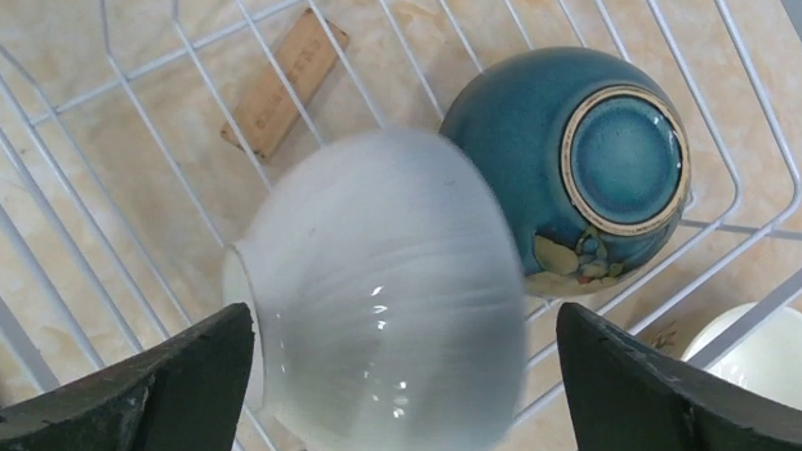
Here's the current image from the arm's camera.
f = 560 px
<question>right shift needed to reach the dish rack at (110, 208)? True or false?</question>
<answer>False.</answer>
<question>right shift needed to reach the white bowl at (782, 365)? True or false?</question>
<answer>True.</answer>
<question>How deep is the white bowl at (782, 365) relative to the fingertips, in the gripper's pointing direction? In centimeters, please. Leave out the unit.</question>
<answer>6.2</answer>
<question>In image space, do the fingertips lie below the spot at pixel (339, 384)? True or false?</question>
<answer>False.</answer>
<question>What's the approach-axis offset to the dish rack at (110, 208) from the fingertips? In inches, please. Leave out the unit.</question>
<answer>3.7</answer>
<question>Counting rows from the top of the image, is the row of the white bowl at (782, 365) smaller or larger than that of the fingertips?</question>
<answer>Larger.</answer>
